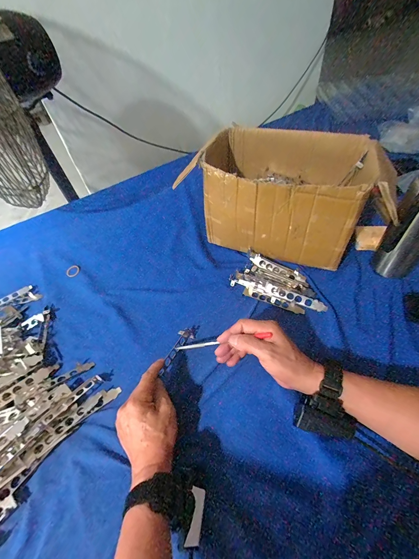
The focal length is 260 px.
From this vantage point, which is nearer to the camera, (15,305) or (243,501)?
(243,501)

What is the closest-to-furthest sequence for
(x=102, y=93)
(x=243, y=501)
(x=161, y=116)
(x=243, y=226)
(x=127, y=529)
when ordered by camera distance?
(x=127, y=529) → (x=243, y=501) → (x=243, y=226) → (x=102, y=93) → (x=161, y=116)

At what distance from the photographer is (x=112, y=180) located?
42.33 inches

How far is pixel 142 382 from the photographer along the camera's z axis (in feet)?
1.218

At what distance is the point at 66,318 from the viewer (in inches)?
21.01

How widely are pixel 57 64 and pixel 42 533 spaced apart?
0.864 metres

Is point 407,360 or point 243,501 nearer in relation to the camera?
point 243,501

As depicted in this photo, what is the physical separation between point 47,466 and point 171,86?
116.5 centimetres

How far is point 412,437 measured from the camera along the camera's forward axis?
31.7 cm

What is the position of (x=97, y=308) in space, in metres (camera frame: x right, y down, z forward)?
(-0.233, 0.061, 0.542)

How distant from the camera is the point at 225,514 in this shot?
335mm

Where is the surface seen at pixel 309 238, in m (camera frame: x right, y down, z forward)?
(0.190, -0.078, 0.493)

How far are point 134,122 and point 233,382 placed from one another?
1.056m

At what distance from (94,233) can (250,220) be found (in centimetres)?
43.2

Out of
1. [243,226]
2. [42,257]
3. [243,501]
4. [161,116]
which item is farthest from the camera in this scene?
[161,116]

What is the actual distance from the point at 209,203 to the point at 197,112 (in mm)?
789

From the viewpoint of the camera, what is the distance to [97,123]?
90.8 centimetres

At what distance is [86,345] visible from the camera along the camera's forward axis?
0.488 meters

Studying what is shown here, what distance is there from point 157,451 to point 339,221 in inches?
17.41

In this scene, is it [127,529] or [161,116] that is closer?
[127,529]

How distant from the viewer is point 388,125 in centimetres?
76.8

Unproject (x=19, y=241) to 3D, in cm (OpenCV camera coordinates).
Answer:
(-54.0, -10.8, 74.0)

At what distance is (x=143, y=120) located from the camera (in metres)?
1.040
